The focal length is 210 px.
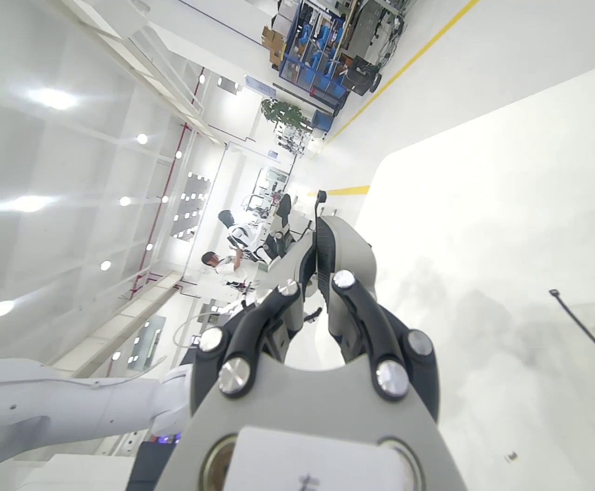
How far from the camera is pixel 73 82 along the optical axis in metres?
3.33

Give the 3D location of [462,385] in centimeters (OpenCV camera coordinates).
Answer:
(16.4, 17.4, 23.2)

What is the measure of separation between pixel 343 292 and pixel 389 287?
0.35 m

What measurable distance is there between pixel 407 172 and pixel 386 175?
0.286 feet

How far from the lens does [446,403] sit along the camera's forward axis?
0.24 meters

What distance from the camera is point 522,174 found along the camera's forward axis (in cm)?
24.9

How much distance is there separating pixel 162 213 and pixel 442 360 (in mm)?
7578

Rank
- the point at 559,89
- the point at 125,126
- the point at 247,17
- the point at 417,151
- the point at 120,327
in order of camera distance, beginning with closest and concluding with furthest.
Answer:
1. the point at 559,89
2. the point at 417,151
3. the point at 247,17
4. the point at 125,126
5. the point at 120,327

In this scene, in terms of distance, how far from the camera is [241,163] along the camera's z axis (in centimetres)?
655.1

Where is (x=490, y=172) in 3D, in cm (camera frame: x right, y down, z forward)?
(24.2, -7.9, 28.7)

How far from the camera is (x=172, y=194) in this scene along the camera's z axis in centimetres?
618.5

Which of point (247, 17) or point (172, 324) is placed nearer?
point (247, 17)

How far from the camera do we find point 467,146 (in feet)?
1.10

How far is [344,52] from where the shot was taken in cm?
331.0

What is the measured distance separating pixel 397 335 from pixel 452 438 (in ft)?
0.87

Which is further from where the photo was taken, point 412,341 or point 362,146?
point 362,146

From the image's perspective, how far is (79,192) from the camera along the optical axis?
386.0 centimetres

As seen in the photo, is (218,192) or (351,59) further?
(218,192)

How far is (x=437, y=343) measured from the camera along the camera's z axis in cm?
27.4

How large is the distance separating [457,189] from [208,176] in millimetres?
7286

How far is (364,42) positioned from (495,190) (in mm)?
4190

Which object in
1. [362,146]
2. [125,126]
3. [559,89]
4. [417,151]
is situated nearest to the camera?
[559,89]

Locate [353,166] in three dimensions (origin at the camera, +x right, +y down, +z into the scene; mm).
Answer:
(526, -888, 2896)
